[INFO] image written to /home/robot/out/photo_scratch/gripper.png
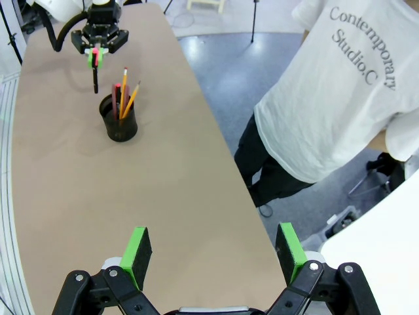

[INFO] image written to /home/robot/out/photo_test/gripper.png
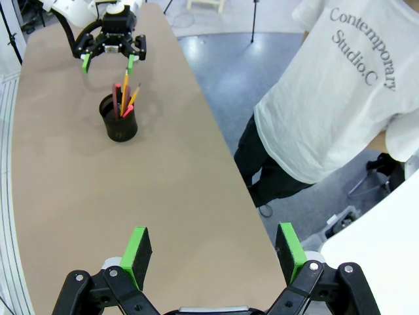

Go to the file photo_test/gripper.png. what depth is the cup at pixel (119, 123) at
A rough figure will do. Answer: Its depth is about 51 cm.
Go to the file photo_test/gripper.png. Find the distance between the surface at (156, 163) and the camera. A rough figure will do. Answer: It's about 57 cm away.
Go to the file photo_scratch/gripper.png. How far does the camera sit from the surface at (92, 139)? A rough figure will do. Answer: About 57 cm.
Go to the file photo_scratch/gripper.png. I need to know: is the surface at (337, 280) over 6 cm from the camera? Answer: yes
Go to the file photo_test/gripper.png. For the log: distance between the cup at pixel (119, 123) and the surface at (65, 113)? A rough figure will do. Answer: Estimated: 22 cm.
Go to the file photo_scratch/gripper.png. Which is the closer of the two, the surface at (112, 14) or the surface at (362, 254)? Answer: Should be the surface at (112, 14).
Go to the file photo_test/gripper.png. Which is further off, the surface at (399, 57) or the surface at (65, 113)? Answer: The surface at (65, 113) is the more distant one.
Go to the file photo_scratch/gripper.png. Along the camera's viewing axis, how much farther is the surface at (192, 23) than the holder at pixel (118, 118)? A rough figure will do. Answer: Around 178 cm deeper.
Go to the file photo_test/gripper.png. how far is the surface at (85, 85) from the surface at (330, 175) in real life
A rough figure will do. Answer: Approximately 180 cm.
